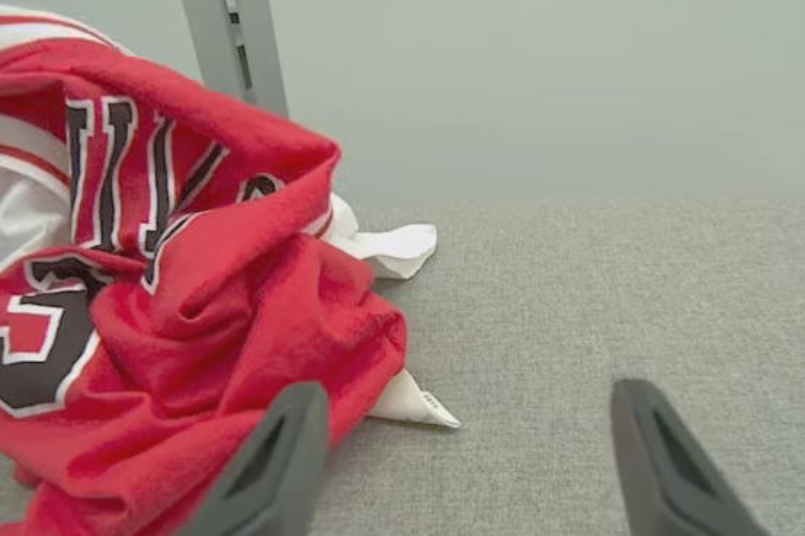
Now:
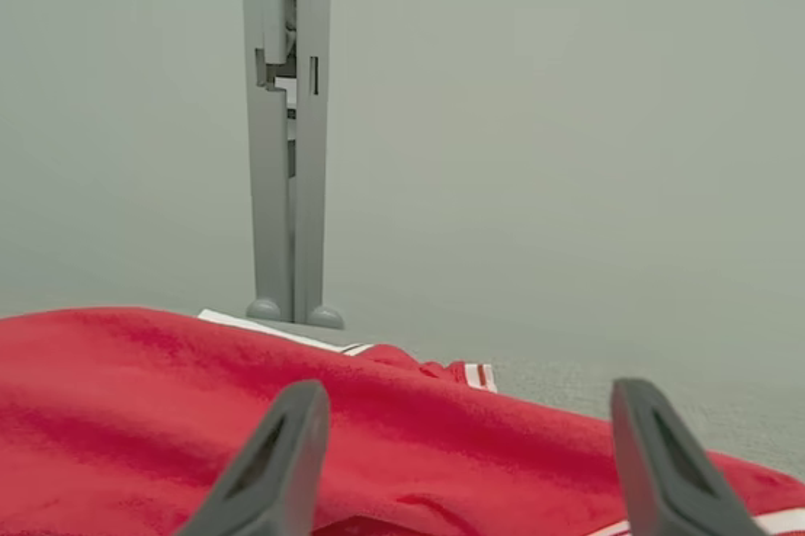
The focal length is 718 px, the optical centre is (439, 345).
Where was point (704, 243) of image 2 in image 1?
[697, 57]
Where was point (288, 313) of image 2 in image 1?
hidden
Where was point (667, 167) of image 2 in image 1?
out of view
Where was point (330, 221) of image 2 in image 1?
[294, 102]
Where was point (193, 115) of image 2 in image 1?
[127, 9]
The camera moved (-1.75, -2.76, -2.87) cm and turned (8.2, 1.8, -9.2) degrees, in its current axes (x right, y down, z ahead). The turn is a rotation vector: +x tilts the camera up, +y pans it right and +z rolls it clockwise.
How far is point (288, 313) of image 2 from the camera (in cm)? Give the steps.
In image 1: hidden, so can't triangulate
Depth ≈ 79.7 cm
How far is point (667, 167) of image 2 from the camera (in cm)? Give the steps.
In image 1: out of view, so can't triangulate
Depth ≈ 70.6 cm
